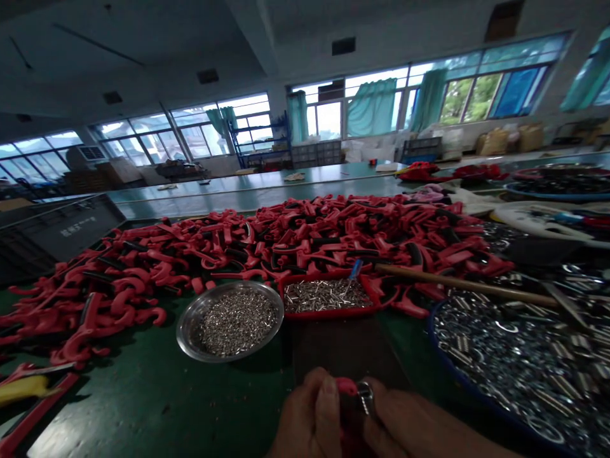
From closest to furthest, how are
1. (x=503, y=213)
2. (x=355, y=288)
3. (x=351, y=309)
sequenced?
(x=351, y=309), (x=355, y=288), (x=503, y=213)

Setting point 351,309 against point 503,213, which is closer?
point 351,309

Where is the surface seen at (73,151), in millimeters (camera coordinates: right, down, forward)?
(-6773, -3044, 4870)

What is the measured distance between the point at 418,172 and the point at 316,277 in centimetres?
120.8

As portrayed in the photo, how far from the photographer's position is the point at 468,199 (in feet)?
2.62

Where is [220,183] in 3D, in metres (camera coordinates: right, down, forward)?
(-2.773, -1.951, 6.130)

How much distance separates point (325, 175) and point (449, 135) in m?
2.92

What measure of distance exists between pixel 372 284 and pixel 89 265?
0.67 meters

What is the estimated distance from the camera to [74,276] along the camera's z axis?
377mm

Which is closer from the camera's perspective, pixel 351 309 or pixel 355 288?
pixel 351 309

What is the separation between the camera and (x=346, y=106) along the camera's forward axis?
5.21 m

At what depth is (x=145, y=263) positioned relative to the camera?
48.2 cm

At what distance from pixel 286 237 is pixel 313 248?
0.11 metres

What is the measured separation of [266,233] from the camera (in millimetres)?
616

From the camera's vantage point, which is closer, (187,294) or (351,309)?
(351,309)

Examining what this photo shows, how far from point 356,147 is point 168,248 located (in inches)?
230.27

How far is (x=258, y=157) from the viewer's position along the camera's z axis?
18.150ft

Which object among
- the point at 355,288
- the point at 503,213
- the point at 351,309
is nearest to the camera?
the point at 351,309

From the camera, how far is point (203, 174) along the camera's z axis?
6.26 metres

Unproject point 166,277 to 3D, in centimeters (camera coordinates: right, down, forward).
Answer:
(-34.4, 16.1, 44.1)

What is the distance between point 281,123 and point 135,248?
548.5 cm

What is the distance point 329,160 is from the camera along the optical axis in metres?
5.21

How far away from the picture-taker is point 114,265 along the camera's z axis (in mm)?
424
